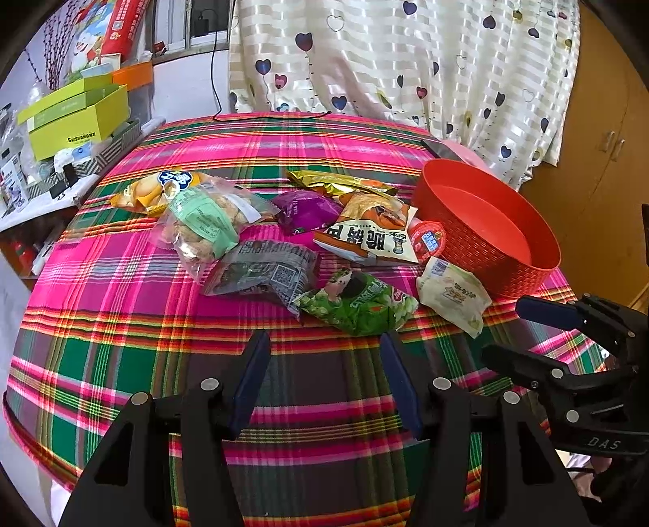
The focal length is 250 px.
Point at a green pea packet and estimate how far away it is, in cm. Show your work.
Pixel: (357, 302)
Opposite edges: (341, 331), (371, 275)
Size in pixels = sqrt((371 - 341)^2 + (331 - 275)^2) = 64 px
True size: about 4.4 cm
Depth = focal length * true size / size in pixels = 250 * 4.4 / 64 = 17.2 cm
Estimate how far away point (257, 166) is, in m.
0.329
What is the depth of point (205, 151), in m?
0.361
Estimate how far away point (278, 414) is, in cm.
13.7
